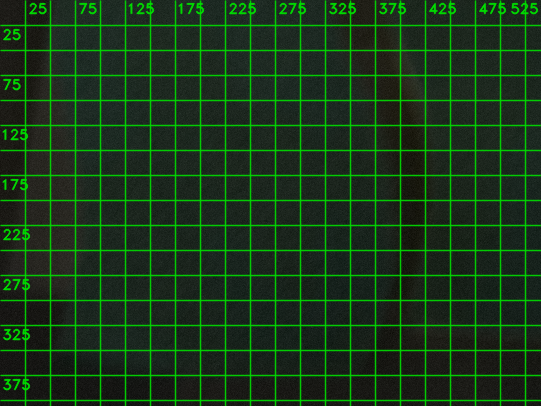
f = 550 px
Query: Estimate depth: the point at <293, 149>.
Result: About 120 mm
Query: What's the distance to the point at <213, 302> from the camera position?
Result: About 115 mm
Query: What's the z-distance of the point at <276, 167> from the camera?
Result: About 120 mm
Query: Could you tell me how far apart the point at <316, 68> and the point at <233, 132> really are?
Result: About 22 mm
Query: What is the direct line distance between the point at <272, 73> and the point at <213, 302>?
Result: About 49 mm
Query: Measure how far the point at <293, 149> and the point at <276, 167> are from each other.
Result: About 5 mm
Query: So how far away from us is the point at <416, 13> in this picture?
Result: About 122 mm
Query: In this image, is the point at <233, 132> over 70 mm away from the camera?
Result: Yep
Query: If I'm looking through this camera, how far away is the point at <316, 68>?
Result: About 124 mm
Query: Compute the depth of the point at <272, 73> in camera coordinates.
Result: About 125 mm
